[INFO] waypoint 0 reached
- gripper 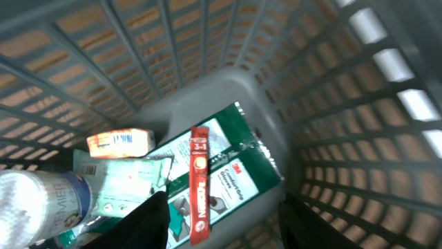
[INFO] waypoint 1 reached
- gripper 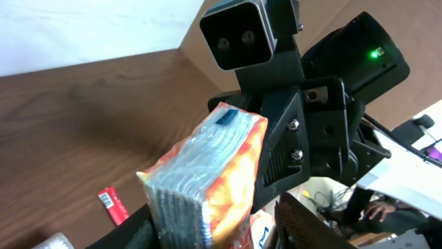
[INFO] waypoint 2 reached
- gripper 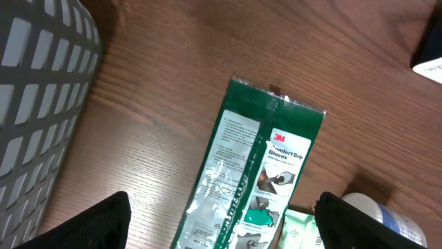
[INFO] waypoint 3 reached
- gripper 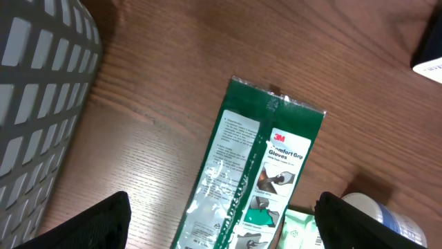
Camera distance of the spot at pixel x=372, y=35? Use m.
0.311m
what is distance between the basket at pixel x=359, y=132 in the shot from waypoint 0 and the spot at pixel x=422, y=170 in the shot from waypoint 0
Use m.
0.059m
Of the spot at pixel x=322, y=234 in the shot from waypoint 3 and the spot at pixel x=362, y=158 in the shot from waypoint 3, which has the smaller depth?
the spot at pixel x=322, y=234 in the shot from waypoint 3
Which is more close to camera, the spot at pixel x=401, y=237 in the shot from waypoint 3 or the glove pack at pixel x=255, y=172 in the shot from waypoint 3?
the spot at pixel x=401, y=237 in the shot from waypoint 3
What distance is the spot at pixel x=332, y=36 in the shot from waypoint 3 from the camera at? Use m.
0.304m
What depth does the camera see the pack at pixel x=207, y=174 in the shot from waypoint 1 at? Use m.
0.065m
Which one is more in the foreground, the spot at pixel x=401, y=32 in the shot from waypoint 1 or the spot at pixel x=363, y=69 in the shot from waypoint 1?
the spot at pixel x=363, y=69 in the shot from waypoint 1
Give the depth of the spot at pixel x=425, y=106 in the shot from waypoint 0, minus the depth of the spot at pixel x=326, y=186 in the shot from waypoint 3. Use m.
-0.173m
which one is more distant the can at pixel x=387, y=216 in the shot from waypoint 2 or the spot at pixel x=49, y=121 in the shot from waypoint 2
the can at pixel x=387, y=216 in the shot from waypoint 2
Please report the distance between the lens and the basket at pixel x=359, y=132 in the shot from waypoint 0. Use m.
0.229m
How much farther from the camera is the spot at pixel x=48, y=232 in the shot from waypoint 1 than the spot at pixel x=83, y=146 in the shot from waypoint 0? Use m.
0.058m
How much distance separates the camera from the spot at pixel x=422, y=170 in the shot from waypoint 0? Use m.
0.189m
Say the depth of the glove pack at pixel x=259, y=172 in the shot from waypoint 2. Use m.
0.303m
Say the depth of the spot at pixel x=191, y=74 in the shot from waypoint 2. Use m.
0.287m
